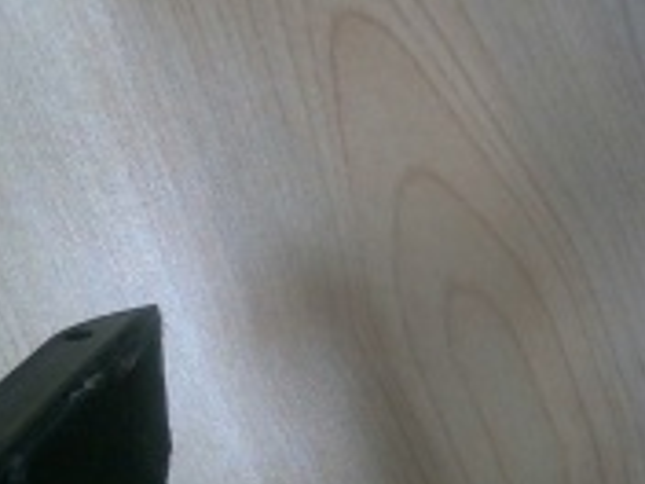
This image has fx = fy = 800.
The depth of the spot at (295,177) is 14.4 cm.
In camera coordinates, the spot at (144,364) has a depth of 9.7 cm.
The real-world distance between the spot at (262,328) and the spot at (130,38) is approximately 5.5 cm.
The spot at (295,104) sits 14.3 cm from the camera.
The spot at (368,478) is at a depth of 14.4 cm.
